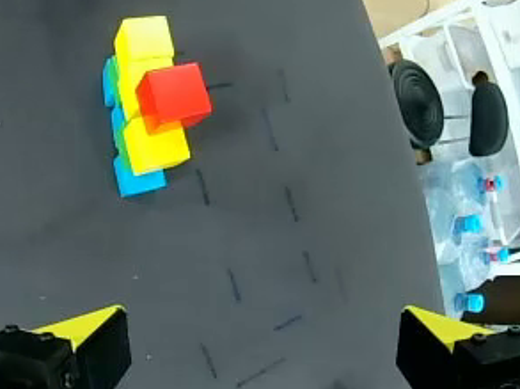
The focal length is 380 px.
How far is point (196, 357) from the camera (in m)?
0.29
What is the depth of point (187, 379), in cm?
28.0
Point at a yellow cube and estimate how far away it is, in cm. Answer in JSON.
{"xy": [162, 150], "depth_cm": 21.2}
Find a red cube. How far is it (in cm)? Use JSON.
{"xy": [173, 96], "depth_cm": 18.8}
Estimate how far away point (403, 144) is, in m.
0.47
